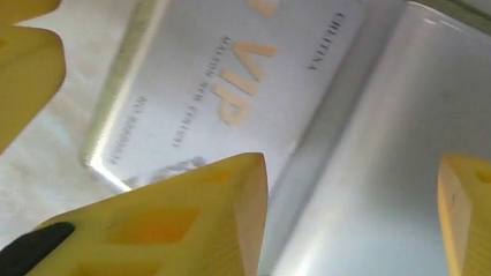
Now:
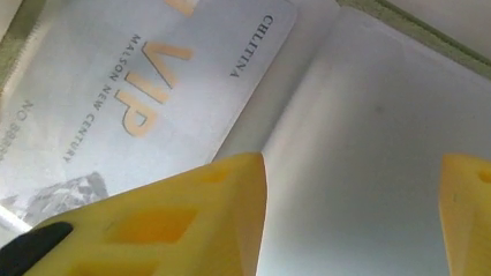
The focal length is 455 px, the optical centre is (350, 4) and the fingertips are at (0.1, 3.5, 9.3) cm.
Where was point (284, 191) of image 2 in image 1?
[363, 170]
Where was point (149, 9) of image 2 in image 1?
[236, 14]
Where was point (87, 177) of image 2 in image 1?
[192, 160]
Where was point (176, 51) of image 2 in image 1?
[261, 49]
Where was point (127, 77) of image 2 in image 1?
[220, 74]
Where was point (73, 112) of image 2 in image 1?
[177, 105]
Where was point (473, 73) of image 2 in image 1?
out of view
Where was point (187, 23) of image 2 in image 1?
[269, 24]
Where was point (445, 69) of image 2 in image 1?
out of view
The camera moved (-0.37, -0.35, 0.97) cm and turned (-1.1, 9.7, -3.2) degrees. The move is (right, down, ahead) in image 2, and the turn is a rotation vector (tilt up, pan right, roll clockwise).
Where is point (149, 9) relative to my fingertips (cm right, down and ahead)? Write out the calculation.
In image 1: (236, 14)
Lens distortion: small, but there's too little parallax to triangulate reliably
Depth ~ 11.4 cm
Right of the camera = (x - centre x) * depth / focal length = (149 - 350) * 11.4 / 455 = -5.0 cm
Down from the camera = (y - centre y) * depth / focal length = (9 - 4) * 11.4 / 455 = 0.1 cm
From the fingertips = (right, down, depth) - fingertips = (-5.0, 0.1, 11.4) - (0.1, 3.5, 9.3) = (-5.1, -3.4, 2.1) cm
Would closing now pinch that exact spot? no
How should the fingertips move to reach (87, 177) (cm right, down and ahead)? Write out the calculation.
In image 1: (192, 160)
Lens distortion: small
With the camera's turn undone = (192, 160) rotated by (1.1, -9.7, 3.2) degrees = (92, 150)
Parallax in y = 150 - 177 = -27 px
Pixels from centre = 150 - 4 = 146 px
Depth = (focal length * move down - pixels from centre * move ahead) / parallax = (455 * (-0.35) - 146 * 0.97) / (-27) = (-159.25 - 141.62) / (-27) = -300.87 / (-27) = 11.1 cm
Right of the camera = (x - centre x) * depth / focal length = (87 - 350) * 11.1 / 455 = -6.4 cm
Down from the camera = (y - centre y) * depth / focal length = (177 - 4) * 11.1 / 455 = 4.2 cm
From the fingertips = (right, down, depth) - fingertips = (-6.4, 4.2, 11.1) - (0.1, 3.5, 9.3) = (-6.5, 0.7, 1.8) cm
Would closing now pinch that exact spot? no
